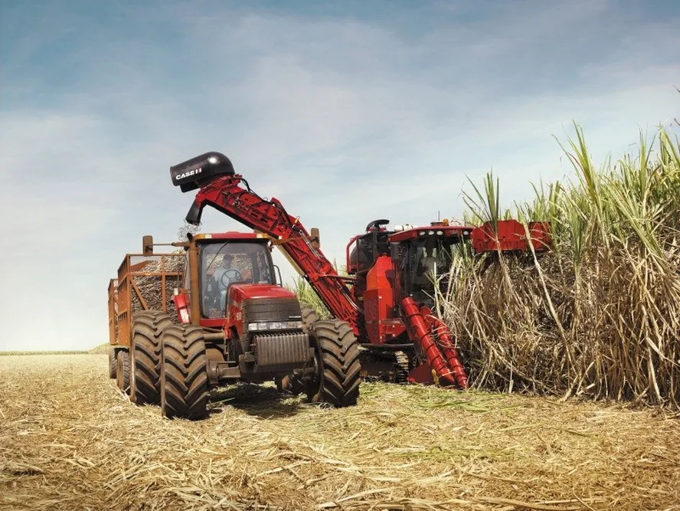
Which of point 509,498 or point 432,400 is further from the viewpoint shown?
point 432,400

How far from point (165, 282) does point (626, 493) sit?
758 cm

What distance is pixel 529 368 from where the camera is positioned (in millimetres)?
8461

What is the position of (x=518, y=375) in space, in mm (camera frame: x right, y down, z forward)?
(2254, 1515, 8484)

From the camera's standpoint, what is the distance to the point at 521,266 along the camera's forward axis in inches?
345

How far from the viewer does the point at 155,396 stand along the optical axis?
800 centimetres

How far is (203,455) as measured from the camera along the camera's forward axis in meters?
5.36

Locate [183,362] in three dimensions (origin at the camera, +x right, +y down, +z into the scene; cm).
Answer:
(-164, 112, 704)

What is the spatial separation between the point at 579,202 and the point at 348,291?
5.03m

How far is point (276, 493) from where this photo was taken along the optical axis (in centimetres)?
443

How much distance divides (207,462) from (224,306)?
10.7 feet

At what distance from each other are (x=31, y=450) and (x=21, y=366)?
40.3ft

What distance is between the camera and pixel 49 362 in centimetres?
1881

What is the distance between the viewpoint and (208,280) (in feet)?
27.0

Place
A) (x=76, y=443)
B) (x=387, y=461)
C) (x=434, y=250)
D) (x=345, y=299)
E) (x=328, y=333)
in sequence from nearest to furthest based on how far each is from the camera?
(x=387, y=461), (x=76, y=443), (x=328, y=333), (x=434, y=250), (x=345, y=299)

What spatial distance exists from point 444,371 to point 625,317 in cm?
260

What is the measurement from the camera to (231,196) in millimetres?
11695

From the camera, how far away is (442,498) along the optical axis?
4.30 meters

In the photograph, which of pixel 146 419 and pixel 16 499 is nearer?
pixel 16 499

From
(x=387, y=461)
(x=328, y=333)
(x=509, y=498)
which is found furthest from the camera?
(x=328, y=333)

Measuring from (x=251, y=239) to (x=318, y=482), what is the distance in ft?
13.8

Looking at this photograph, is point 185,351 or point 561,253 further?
point 561,253

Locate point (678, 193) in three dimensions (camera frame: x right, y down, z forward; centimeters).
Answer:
(356, -65, 707)
